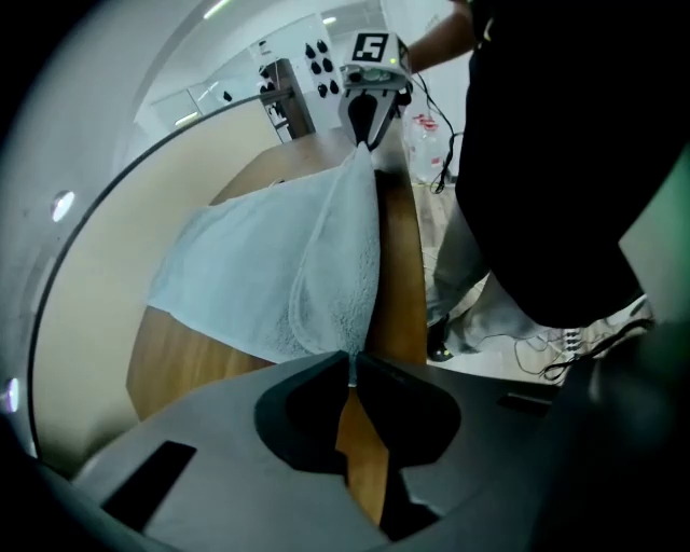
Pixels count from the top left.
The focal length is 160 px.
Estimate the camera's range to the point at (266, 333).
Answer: 0.145 metres
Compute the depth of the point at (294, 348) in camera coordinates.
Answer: 0.136 metres
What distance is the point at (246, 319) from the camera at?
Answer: 0.158 metres
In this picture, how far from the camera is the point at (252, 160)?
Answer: 0.568 metres
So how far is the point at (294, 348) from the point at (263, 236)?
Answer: 0.169 metres
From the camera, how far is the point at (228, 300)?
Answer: 0.179 metres
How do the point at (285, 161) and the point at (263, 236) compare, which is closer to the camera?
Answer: the point at (263, 236)
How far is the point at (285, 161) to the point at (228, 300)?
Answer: 0.441 metres
